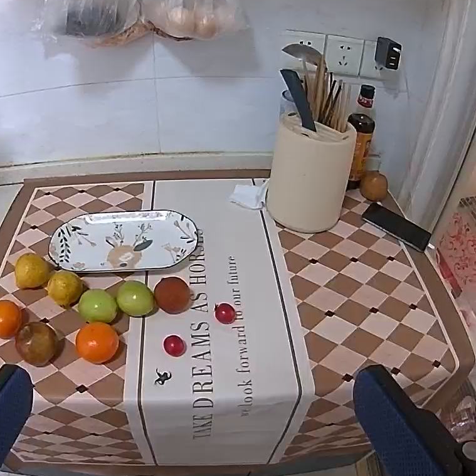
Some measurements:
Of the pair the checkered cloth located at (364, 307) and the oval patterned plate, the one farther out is the oval patterned plate.
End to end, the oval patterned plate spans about 281 millimeters.
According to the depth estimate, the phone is 787 millimeters from the camera.
